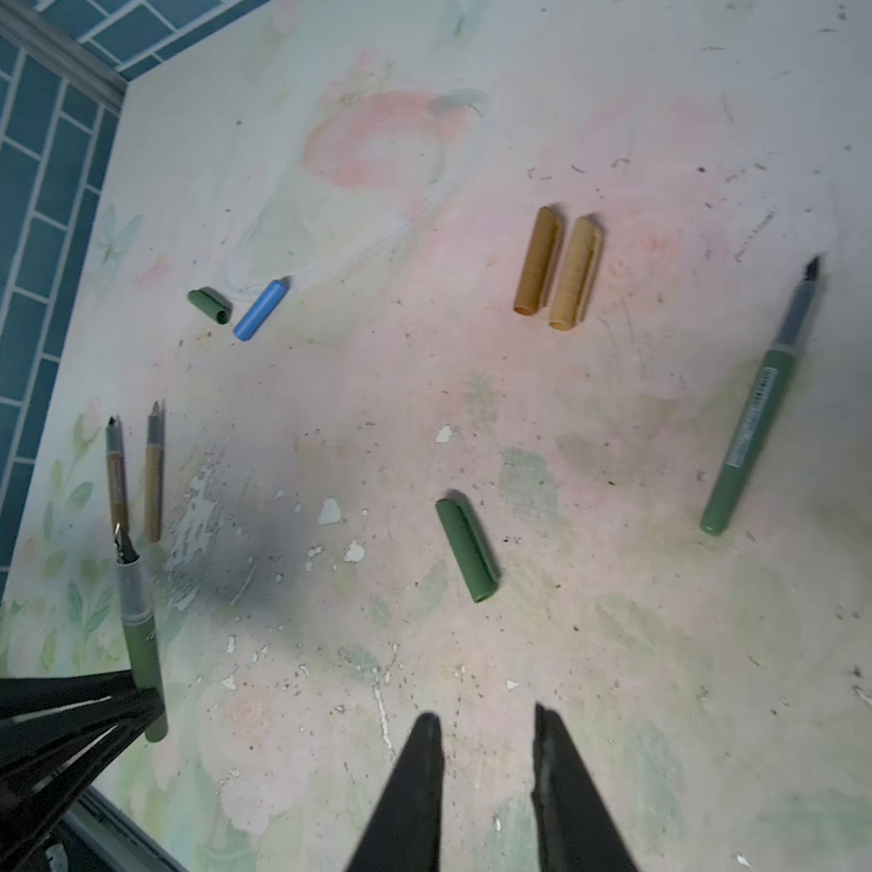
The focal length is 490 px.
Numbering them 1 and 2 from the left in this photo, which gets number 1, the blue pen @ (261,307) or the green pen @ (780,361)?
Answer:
the blue pen
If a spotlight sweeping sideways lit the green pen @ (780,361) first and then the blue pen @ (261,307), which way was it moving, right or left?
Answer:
left
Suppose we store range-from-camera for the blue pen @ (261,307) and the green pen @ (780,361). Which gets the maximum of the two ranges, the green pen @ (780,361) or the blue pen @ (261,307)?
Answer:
the blue pen
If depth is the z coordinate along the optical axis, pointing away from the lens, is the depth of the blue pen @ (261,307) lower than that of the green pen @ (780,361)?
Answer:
no
